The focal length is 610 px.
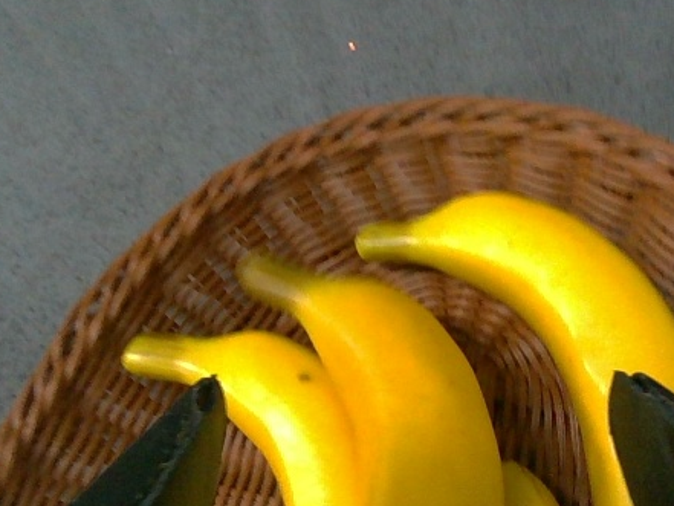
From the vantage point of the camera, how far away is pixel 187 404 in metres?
0.09

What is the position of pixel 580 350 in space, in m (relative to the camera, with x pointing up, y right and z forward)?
(-0.031, 0.077, 0.191)

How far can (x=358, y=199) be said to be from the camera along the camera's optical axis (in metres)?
0.26

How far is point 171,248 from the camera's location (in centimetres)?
23.6

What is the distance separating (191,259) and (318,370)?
73mm

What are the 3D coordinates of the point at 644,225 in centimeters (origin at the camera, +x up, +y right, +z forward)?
(1.0, 10.7, 20.9)

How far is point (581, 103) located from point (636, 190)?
0.11 metres

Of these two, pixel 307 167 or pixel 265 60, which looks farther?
pixel 265 60

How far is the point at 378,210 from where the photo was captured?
0.26 m

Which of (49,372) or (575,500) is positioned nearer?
(575,500)

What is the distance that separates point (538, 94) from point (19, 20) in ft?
1.44

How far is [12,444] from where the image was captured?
20.1cm

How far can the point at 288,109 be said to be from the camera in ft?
1.19

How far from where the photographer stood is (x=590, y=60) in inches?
12.66

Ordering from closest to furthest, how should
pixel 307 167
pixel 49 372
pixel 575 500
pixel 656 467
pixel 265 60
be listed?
pixel 656 467, pixel 575 500, pixel 49 372, pixel 307 167, pixel 265 60

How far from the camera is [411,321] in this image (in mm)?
193

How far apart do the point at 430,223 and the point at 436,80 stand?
0.14 meters

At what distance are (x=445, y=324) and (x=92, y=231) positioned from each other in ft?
0.67

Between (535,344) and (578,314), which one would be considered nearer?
(578,314)

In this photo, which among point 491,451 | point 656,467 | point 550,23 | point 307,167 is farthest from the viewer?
point 550,23

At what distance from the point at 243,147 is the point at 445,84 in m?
0.12

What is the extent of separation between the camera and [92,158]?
37.7cm

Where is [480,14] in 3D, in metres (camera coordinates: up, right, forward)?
(0.147, 0.089, 0.373)
